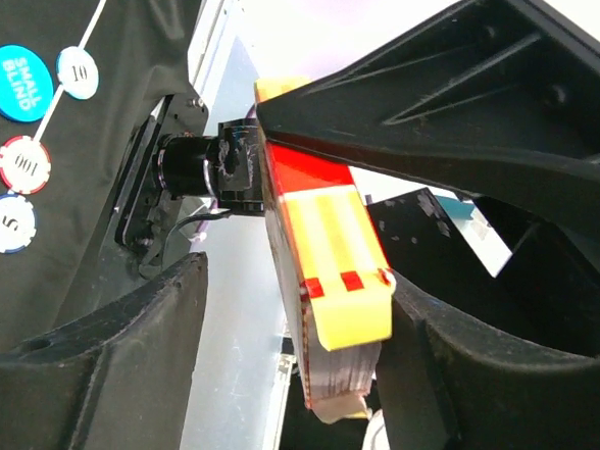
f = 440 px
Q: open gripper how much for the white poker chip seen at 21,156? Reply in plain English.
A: Close to 3.6 centimetres.
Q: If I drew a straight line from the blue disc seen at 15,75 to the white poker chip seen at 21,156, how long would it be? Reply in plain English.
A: I'd say 5.5 centimetres.
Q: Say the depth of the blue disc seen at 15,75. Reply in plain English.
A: It's about 29.3 centimetres away.
